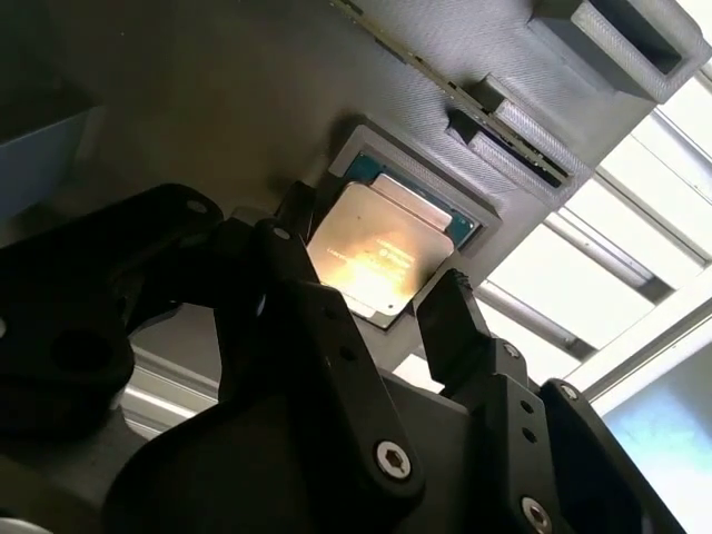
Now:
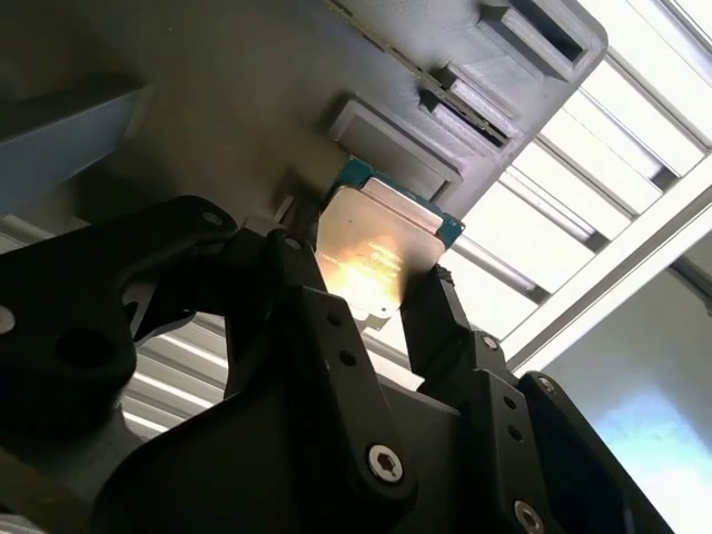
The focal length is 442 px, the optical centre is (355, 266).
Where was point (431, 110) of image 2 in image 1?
[466, 139]
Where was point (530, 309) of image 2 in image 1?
[571, 366]
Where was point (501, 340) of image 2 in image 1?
hidden
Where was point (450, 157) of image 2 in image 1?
[484, 193]
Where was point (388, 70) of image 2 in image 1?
[408, 85]
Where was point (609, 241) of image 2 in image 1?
[672, 290]
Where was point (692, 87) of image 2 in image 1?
out of view
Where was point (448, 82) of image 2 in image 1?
[492, 104]
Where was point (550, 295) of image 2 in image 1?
[596, 350]
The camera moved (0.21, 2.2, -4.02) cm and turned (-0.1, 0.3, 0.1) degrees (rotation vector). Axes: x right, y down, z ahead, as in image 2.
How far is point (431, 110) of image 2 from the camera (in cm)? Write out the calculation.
Same point in image 1: (466, 139)
Lens distortion: small
With the camera's turn undone = (466, 139) rotated by (0.1, -0.3, -0.1) degrees = (463, 138)
Disparity in x = 463 - 431 = 32 px
Pixels from centre = 463 - 355 = 108 px
Depth = (focal length * move right - pixels from centre * move ahead) / disparity = (442 * 0.21 - 108 * (-4.02)) / 32 = (92.82 - (-434.16)) / 32 = 526.98 / 32 = 16.5 cm
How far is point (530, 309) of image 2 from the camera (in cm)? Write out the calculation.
Same point in image 1: (571, 366)
Lens distortion: small
With the camera's turn undone = (571, 366) rotated by (0.1, -0.3, -0.1) degrees = (568, 365)
Disparity in y = 365 - 309 = 56 px
Pixels from centre = 365 - 266 = 99 px
Depth = (focal length * move down - pixels from centre * move ahead) / disparity = (442 * 2.2 - 99 * (-4.02)) / 56 = (972.4 - (-397.98)) / 56 = 1370.38 / 56 = 24.5 cm
